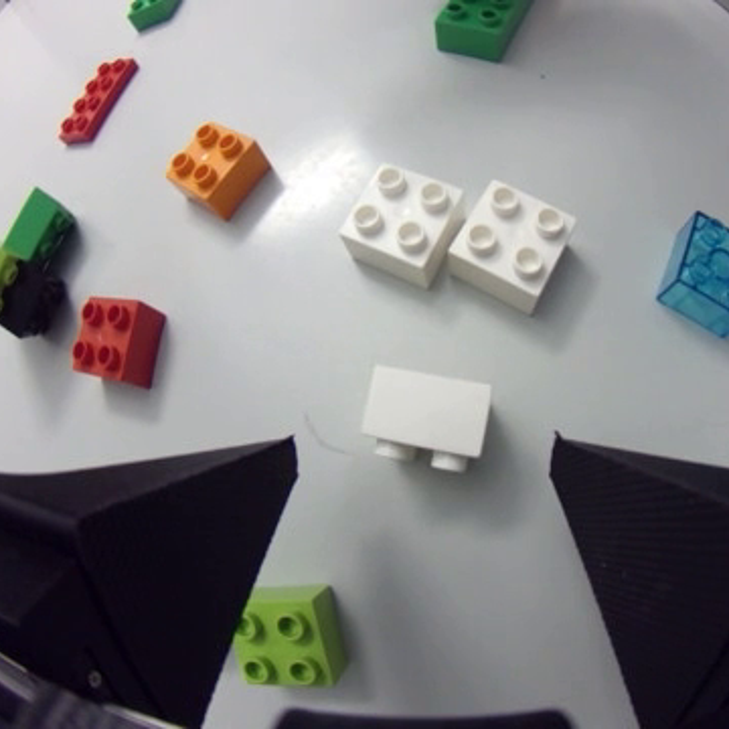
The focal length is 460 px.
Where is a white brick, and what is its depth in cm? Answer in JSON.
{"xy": [426, 414], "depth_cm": 11.6}
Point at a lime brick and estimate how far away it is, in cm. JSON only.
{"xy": [290, 638], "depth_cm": 11.0}
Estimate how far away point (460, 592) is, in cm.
13.0
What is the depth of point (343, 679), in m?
0.123
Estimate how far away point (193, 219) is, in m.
0.179
